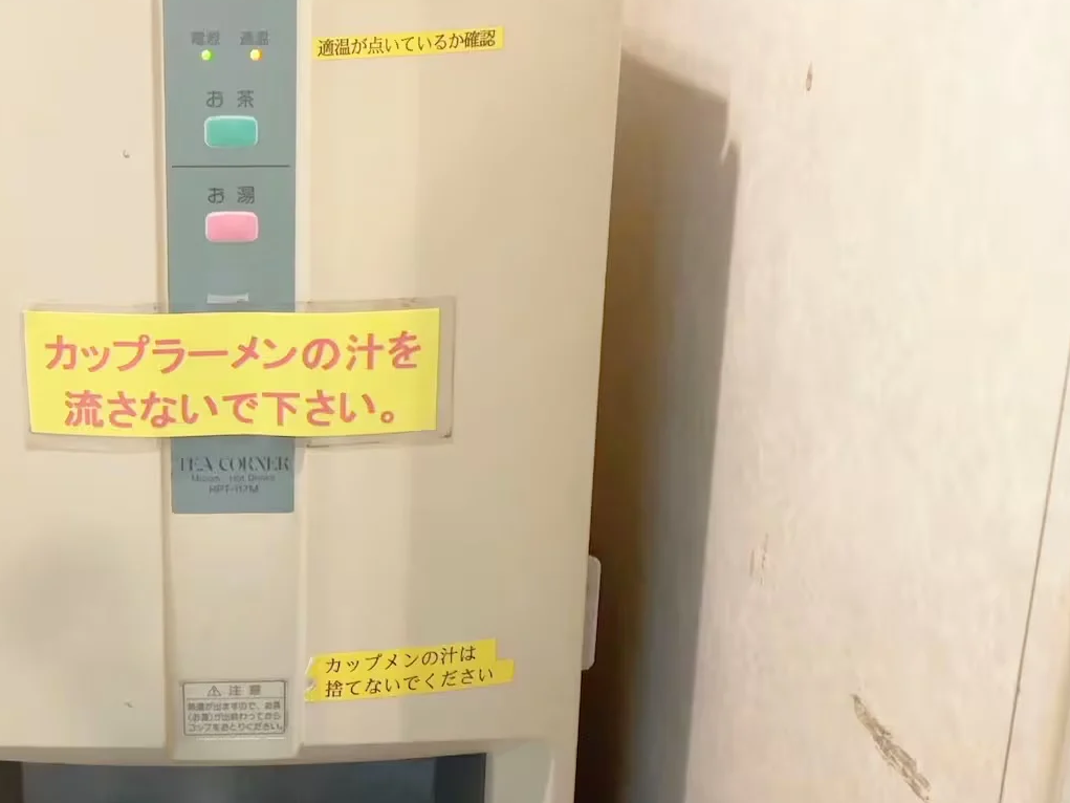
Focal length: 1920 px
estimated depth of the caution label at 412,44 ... 85.8 cm
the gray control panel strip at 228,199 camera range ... 87.1 cm
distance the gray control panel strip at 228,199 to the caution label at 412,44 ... 10.7 cm
